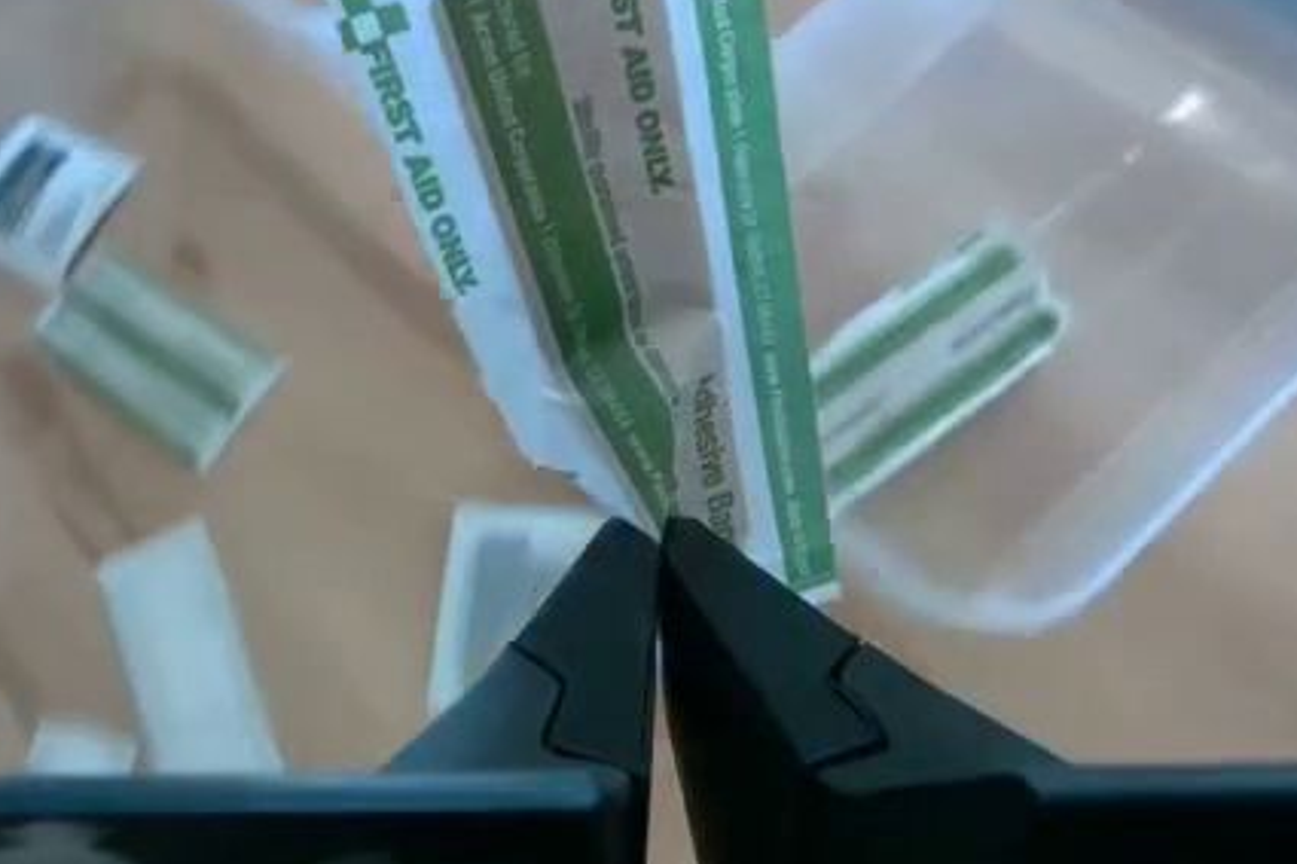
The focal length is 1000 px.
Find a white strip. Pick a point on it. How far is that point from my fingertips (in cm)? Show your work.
Where the fingertips would meet: pixel (675, 571), depth ≈ 10.9 cm
White strip: pixel (175, 621), depth ≈ 28.7 cm
Forward = object depth − fingertip depth = 28.7 − 10.9 = 17.8 cm
Right of the fingertips ≈ -12.8 cm
Down from the fingertips ≈ 4.5 cm
Total distance = √(forward² + right² + down²) = √(17.8² + (-12.8)² + 4.5²) = 22.4 cm
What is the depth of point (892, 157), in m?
0.292
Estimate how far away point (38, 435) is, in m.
0.316
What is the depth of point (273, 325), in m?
0.313
